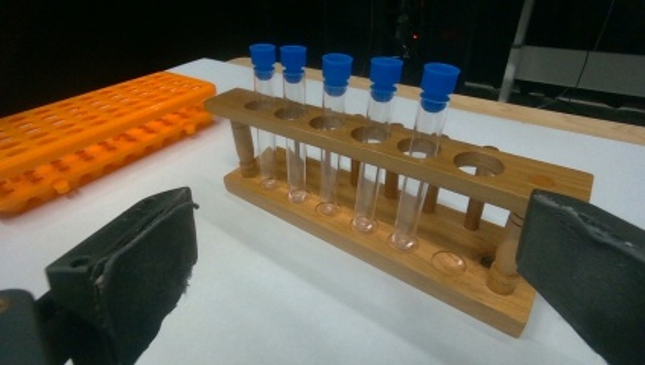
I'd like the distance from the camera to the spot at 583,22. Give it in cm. 150.6 cm
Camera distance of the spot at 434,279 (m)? 0.192 m
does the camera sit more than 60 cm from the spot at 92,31 Yes
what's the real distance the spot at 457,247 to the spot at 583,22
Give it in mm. 1877 mm
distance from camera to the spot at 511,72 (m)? 1.499 m
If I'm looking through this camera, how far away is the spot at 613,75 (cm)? 131.4 cm
